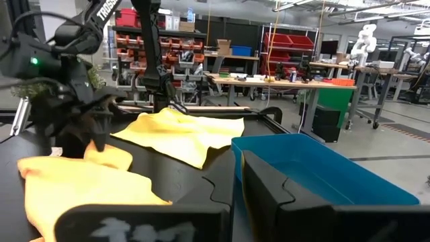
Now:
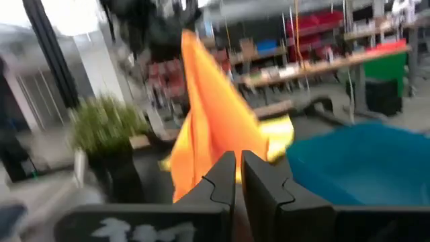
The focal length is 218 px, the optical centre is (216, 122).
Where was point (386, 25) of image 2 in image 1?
[344, 63]
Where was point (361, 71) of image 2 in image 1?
[315, 97]
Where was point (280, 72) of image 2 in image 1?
[247, 77]
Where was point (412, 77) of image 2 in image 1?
[352, 113]
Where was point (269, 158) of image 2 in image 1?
[217, 146]
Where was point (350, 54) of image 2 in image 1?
[310, 80]
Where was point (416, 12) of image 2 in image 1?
[368, 61]
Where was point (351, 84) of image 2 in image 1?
[305, 106]
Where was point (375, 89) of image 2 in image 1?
[322, 115]
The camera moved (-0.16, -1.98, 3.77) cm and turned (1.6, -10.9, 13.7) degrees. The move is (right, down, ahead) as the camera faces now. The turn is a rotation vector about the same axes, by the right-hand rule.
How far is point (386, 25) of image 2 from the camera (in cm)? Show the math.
Match in image 1: (344, 63)
Lens distortion: small
With the camera's turn undone = (344, 63) rotated by (-1.6, 10.9, -13.7) degrees = (385, 24)
Parallax in x = 385 - 386 = -1 px, too small to triangulate
Depth: about 304.6 cm
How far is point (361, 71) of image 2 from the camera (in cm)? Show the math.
Match in image 1: (315, 97)
Lens distortion: small
With the camera's turn undone = (315, 97) rotated by (-1.6, 10.9, -13.7) degrees = (360, 70)
Parallax in x = 360 - 361 = -1 px, too small to triangulate
Depth: about 262.3 cm
